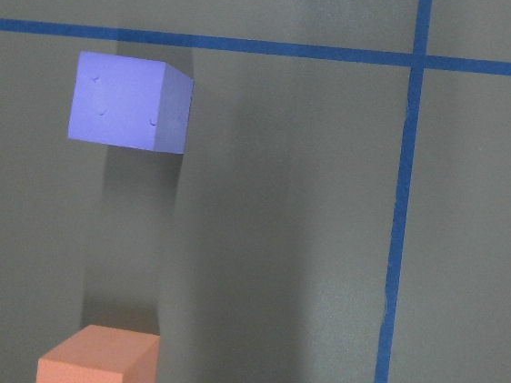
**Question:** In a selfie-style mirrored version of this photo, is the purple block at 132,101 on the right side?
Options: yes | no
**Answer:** yes

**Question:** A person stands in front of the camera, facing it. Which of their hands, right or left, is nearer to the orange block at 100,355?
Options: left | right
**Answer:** right

